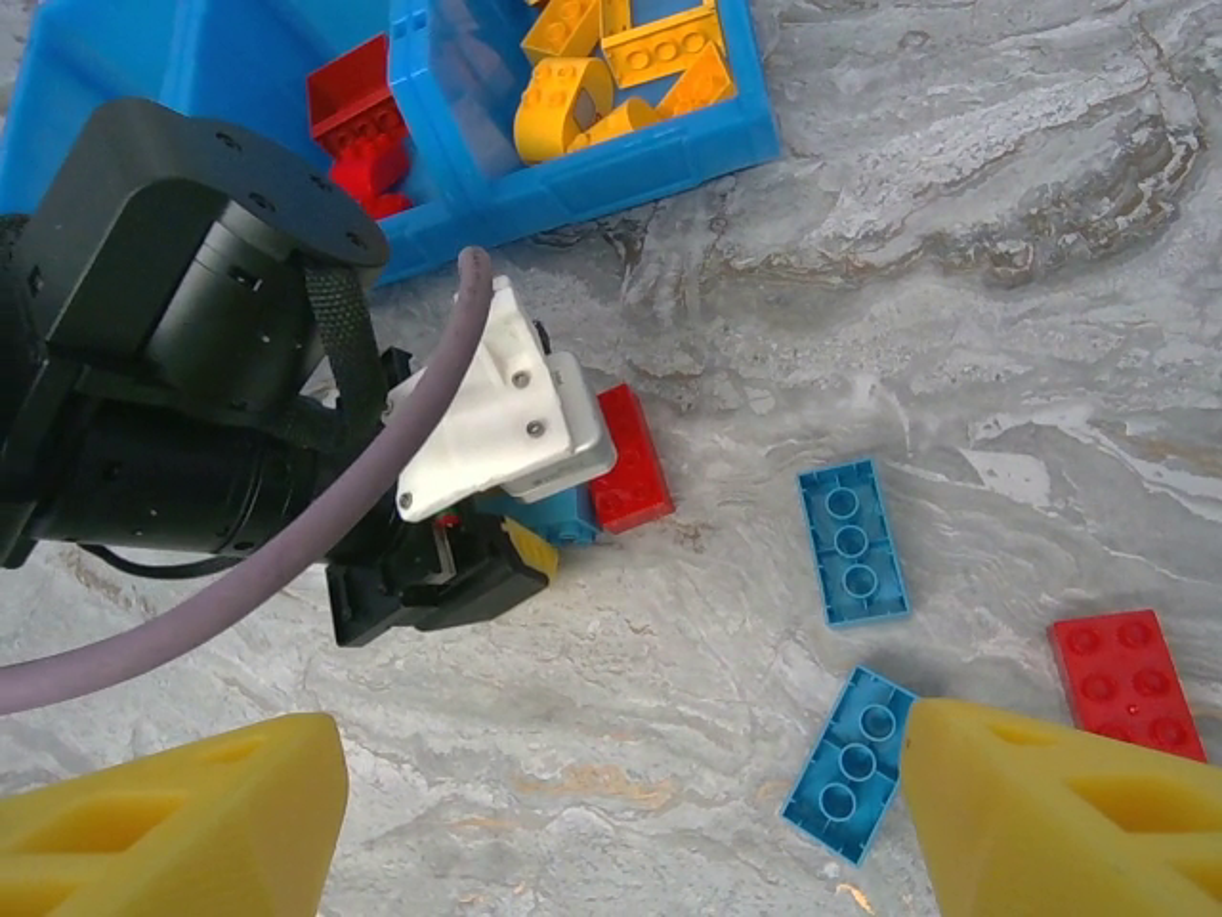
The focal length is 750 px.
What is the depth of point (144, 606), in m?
0.453
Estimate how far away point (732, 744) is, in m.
0.309
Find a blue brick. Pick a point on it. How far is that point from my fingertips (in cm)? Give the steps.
Where the fingertips would meet: pixel (622, 741), depth ≈ 9.3 cm
Blue brick: pixel (842, 793), depth ≈ 27.1 cm
Forward = object depth - fingertip depth = 27.1 - 9.3 = 17.8 cm
Right of the fingertips ≈ 8.3 cm
Down from the fingertips ≈ 8.7 cm
Total distance = √(forward² + right² + down²) = √(17.8² + 8.3² + 8.7²) = 21.5 cm
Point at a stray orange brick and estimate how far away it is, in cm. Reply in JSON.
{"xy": [707, 85], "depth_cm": 37.3}
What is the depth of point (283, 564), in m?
0.141
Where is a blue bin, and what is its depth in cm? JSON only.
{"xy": [218, 58], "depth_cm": 42.6}
